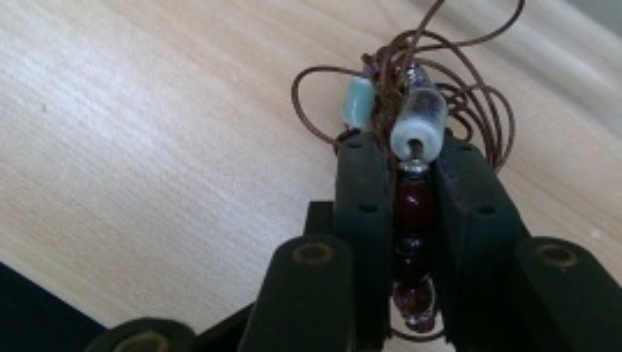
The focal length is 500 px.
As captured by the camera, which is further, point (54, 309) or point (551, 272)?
point (54, 309)

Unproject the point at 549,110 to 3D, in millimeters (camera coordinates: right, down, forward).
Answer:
(77, -21, 154)

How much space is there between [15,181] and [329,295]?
150mm

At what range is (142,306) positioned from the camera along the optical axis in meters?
0.176

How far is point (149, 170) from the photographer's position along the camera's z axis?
170 mm

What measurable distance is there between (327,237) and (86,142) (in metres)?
0.123

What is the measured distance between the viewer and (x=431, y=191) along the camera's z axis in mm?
93

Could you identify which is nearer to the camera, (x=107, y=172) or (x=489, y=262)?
(x=489, y=262)

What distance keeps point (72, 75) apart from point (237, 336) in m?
0.133

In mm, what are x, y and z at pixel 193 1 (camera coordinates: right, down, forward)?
(-37, -56, 162)

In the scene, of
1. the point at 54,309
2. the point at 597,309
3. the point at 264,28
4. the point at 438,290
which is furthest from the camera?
the point at 54,309

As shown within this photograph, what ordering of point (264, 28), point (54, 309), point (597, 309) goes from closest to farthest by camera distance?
point (597, 309), point (264, 28), point (54, 309)

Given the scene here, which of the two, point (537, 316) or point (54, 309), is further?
point (54, 309)

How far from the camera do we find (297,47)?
160 mm

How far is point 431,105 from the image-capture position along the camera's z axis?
97 millimetres

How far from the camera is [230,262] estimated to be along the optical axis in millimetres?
171

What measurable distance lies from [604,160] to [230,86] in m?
0.124

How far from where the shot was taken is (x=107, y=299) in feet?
0.581

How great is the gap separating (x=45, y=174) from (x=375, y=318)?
0.137m

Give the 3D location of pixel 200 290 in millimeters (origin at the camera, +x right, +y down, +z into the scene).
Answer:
(-36, 38, 173)

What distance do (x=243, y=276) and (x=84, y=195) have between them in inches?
2.31

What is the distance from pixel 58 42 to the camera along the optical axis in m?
0.169

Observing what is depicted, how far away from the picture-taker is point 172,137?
0.552 feet
